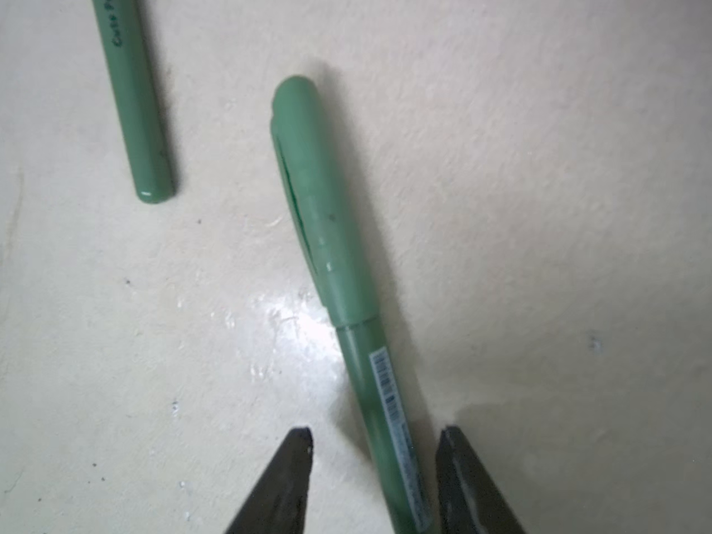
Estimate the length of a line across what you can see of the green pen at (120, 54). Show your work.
True size ~ 1.1 cm
Endpoints: (106, 58), (145, 49)
Size in pixels = sqrt((145 - 106)**2 + (58 - 49)**2) = 40 px
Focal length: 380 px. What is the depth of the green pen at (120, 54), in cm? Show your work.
Distance from the camera = focal length * true size / size in pixels = 380 * 1.1 / 40 = 10.5 cm
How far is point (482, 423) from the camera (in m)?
0.093
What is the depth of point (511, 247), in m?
0.087
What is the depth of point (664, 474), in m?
0.081
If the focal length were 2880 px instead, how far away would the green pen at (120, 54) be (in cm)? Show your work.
Distance from the camera = focal length * true size / size in pixels = 2880 * 1.1 / 40 = 79.2 cm
